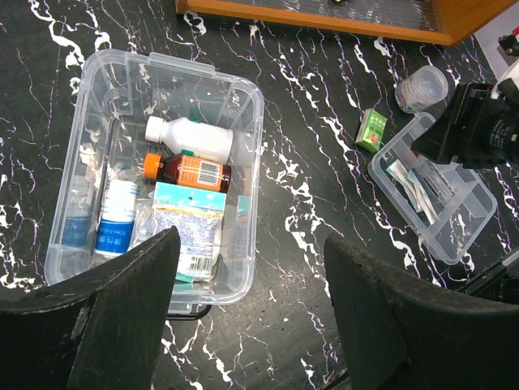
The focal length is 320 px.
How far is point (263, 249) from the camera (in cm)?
41.4
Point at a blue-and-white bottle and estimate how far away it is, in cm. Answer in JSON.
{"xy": [113, 221], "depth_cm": 33.4}
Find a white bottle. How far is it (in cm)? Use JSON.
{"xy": [190, 136], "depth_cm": 36.9}
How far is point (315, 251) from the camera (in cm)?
43.5
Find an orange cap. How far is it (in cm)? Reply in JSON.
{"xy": [152, 166], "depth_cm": 35.9}
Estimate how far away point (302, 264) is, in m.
0.427
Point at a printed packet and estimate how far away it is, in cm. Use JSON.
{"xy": [188, 229], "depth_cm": 35.0}
